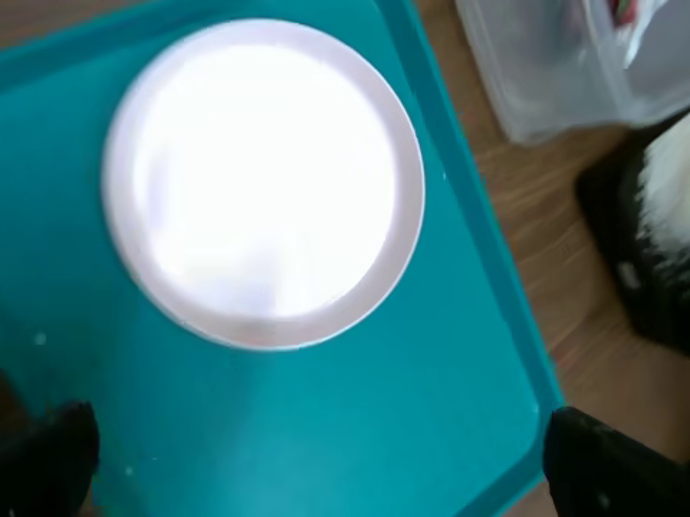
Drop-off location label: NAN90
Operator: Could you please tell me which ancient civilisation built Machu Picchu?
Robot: The Inca civilisation.
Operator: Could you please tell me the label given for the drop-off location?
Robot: The drop-off location label is NAN90.
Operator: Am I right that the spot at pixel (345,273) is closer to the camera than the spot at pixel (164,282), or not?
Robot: Nope
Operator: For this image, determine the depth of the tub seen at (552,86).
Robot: 12.4 in
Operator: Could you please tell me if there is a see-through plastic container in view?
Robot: Yes, there is.
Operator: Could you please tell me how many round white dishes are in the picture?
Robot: There is one round white dish.
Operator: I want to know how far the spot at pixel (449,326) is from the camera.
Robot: 13.6 in
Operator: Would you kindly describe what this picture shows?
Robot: A round white dish sits on a teal tray on a wooden surface, with a clear plastic container and a black object with something white on it nearby, and dark gripper fingers at the lower corners.
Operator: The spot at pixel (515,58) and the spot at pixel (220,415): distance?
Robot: 12.2 in
